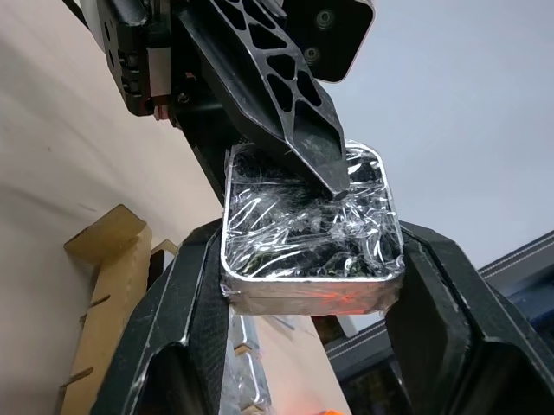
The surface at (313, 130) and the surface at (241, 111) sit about 20 millimeters from each other.
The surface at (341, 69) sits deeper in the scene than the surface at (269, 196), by 69 millimeters.
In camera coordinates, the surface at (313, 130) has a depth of 91 millimeters.
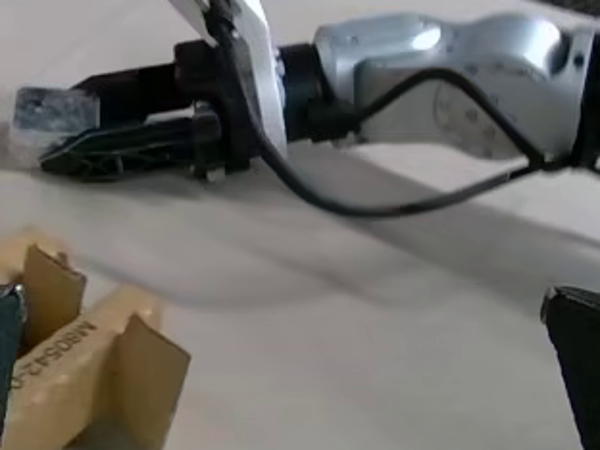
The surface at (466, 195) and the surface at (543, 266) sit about 53 millimeters from each other.
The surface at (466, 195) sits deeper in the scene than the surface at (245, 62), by 81 millimeters.
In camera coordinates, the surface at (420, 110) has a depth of 354 millimeters.
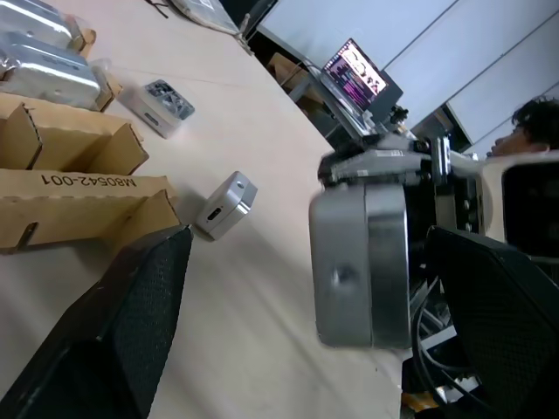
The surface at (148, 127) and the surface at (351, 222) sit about 235 millimeters from each other.
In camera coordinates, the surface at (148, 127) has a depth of 283 millimeters.
